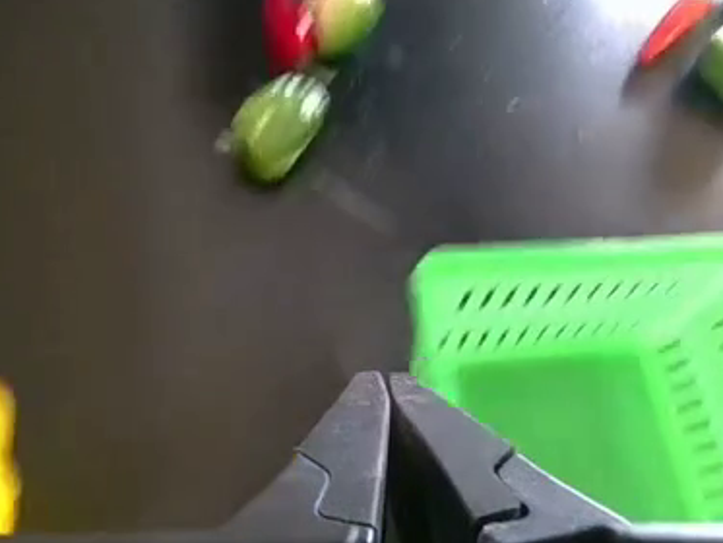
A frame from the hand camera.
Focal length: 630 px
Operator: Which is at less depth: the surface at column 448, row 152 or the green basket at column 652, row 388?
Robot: The green basket at column 652, row 388
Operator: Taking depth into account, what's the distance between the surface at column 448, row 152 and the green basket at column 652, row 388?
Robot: 12.0 centimetres
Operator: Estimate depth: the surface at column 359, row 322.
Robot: 22.4 centimetres
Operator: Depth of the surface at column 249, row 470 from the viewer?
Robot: 19.5 centimetres
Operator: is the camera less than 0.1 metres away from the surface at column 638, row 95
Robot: Nope
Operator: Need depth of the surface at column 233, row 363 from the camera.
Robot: 20.9 centimetres
